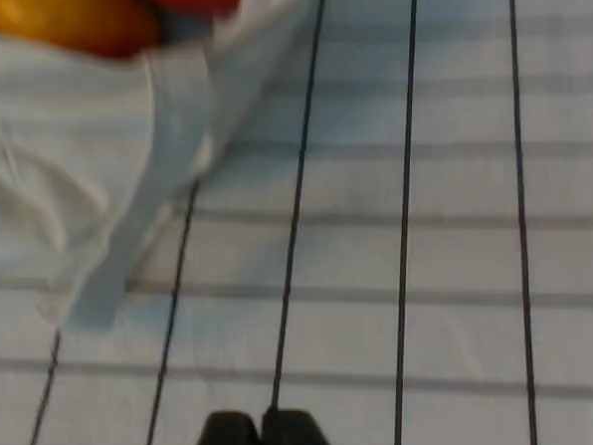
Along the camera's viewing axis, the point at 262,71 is 0.404 m out.
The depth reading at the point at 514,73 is 0.445 m.
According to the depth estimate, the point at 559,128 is 0.422 m from the camera.
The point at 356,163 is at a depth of 0.423 m.
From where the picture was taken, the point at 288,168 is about 0.425 m away.
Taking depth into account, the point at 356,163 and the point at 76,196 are 0.131 m apart.
